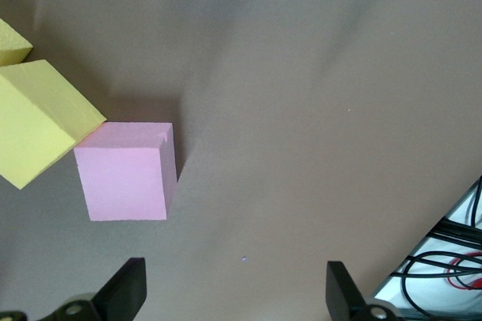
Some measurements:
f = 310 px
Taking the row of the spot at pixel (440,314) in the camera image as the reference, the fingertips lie above it.
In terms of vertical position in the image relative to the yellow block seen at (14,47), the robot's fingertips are further down.
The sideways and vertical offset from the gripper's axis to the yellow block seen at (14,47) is 161 mm left and 137 mm up.
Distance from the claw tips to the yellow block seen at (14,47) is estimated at 221 mm.
